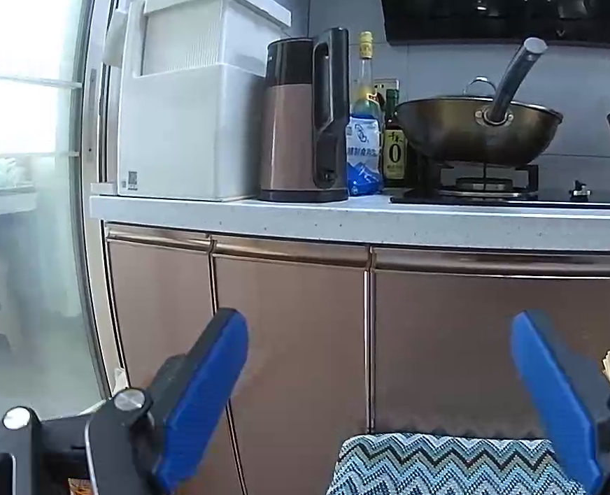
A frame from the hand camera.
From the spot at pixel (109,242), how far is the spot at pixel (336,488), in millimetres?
593
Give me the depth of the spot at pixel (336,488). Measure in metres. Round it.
0.48
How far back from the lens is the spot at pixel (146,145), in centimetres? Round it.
70
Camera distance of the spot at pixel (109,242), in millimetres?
780
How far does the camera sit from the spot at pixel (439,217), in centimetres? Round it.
52
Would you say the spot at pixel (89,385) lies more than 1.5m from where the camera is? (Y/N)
N
